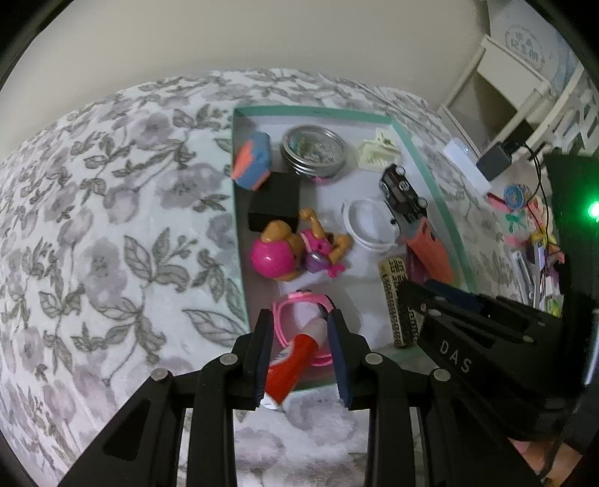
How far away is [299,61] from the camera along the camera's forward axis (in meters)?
0.336

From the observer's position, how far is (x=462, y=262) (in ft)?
0.697

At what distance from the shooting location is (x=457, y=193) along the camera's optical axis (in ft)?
0.950

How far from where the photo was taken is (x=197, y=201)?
8.20 inches

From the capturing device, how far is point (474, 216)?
11.03 inches

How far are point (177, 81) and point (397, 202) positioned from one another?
1.405 ft

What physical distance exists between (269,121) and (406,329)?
0.922 feet

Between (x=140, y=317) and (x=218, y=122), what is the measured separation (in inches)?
9.85

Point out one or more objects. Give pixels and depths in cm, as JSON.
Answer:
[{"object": "floral bedspread", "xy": [112, 232], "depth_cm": 17.9}, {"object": "red tube", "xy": [290, 368], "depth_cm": 12.6}]

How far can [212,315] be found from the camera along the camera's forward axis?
0.569 ft

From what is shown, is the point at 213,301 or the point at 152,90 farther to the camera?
the point at 152,90

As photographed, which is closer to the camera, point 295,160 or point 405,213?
point 295,160

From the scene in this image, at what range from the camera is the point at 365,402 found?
6.7cm

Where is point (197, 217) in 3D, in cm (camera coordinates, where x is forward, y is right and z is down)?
(20.2, -9.6, -3.8)

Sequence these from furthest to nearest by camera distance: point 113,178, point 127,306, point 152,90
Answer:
point 152,90 → point 113,178 → point 127,306

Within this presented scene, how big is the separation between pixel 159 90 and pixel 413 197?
439 mm

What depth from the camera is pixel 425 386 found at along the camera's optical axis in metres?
0.065

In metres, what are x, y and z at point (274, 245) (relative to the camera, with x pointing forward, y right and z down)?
(0.161, -0.017, -0.009)
